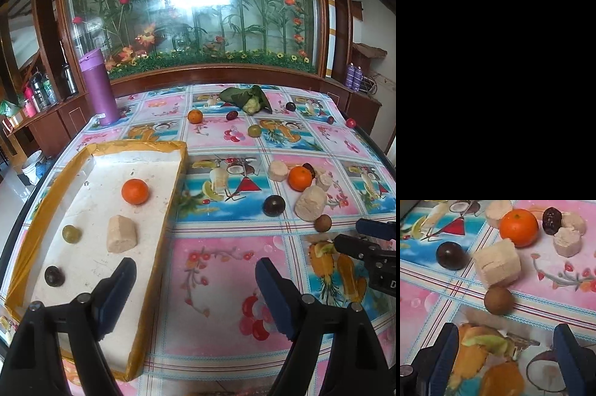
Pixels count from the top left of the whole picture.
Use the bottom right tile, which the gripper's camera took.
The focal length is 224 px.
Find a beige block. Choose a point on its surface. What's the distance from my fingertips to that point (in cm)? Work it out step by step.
Where the fingertips would meet: at (505, 331), depth ≈ 12.9 cm
Beige block: at (498, 264), depth ≈ 15.8 cm
Ahead = object depth − fingertip depth = 15.8 − 12.9 = 2.9 cm
Right of the fingertips ≈ -0.5 cm
Down from the fingertips ≈ -4.1 cm
Straight-line distance = √(ahead² + right² + down²) = √(2.9² + (-0.5)² + (-4.1)²) = 5.0 cm
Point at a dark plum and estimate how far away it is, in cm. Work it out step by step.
Position in the image: (452, 255)
Edges: (439, 244), (463, 268)
Span in pixels = √((463 − 439)² + (268 − 244)²) = 34 px
Real span ≈ 3.0 cm
Distance = focal length × real span ÷ span in pixels = 224 × 3.0 ÷ 34 = 19.8 cm
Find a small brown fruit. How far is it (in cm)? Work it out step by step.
Position in the image: (499, 300)
Edges: (483, 301), (515, 301)
Span in pixels = 515 − 483 = 32 px
Real span ≈ 2.2 cm
Distance = focal length × real span ÷ span in pixels = 224 × 2.2 ÷ 32 = 15.4 cm
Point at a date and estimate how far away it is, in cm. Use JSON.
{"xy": [553, 221], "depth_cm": 19.9}
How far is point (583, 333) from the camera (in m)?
0.149
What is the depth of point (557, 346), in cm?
10.5
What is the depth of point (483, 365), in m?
0.147
